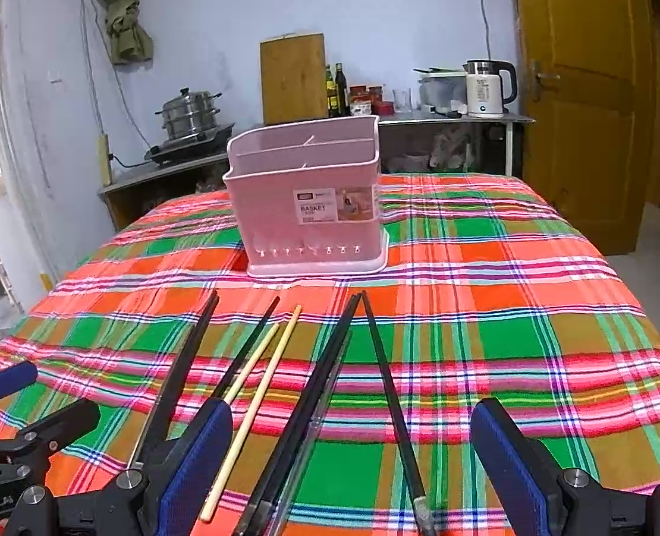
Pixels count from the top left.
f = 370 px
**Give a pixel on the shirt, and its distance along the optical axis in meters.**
I can't see the shirt here.

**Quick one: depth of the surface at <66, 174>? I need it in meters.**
Around 1.184 meters.

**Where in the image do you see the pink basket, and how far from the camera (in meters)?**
<305, 201>, 0.333 meters

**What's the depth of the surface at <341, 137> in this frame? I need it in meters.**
Around 0.384 meters.

